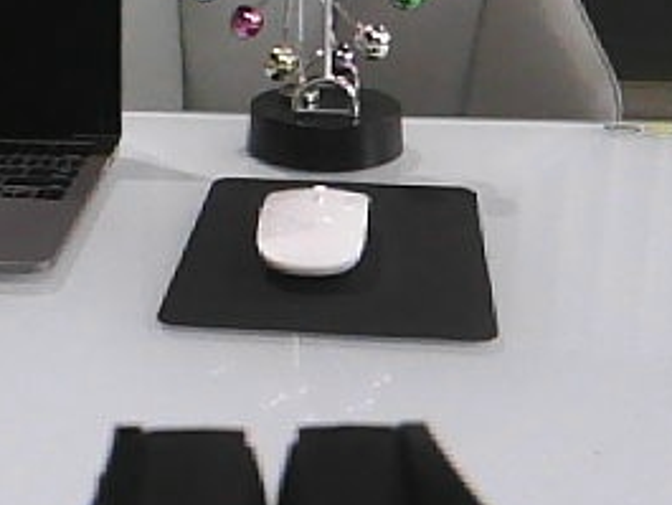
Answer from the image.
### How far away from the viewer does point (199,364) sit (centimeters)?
55.6 centimeters.

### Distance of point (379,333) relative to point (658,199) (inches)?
9.9 inches.

